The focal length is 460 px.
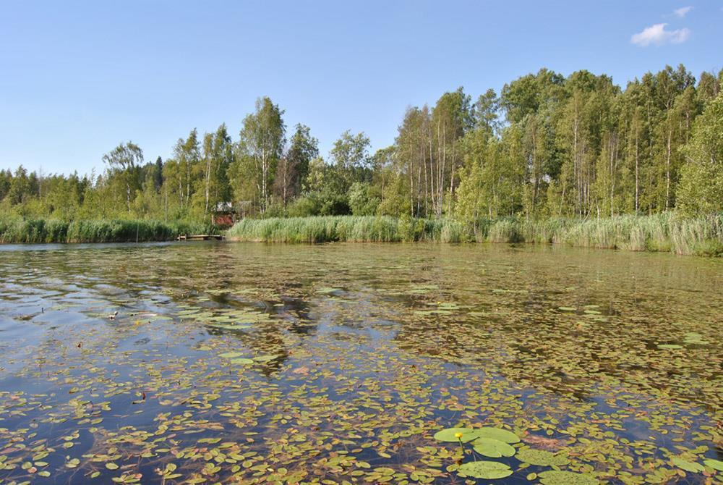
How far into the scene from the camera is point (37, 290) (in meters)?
7.29

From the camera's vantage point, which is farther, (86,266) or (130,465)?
(86,266)

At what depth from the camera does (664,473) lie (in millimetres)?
2109

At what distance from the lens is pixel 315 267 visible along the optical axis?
37.2ft

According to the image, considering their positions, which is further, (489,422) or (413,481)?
(489,422)

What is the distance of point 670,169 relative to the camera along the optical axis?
1184 inches

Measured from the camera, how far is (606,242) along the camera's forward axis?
20484 mm

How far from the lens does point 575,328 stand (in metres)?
4.98

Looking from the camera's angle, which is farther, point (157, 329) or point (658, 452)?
point (157, 329)

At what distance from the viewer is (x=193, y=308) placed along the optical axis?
19.7ft

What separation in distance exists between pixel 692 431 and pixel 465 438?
1.29 m

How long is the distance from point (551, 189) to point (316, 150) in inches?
1067

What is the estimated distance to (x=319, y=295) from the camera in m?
7.12

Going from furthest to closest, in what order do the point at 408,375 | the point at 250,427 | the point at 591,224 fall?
the point at 591,224 > the point at 408,375 > the point at 250,427

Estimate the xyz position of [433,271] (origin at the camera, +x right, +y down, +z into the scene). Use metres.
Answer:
(1.65, 0.65, 10.51)

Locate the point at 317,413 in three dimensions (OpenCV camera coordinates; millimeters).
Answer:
(-260, 1018, 2734)

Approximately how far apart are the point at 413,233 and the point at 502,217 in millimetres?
5446

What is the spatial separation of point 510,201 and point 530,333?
2470 cm

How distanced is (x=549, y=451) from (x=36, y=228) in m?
26.8

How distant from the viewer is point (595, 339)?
178 inches

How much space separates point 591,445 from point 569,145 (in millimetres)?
36913

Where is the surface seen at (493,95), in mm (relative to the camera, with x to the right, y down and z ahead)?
(14090, -15634, 49062)

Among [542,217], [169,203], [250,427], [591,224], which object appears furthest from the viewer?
[169,203]
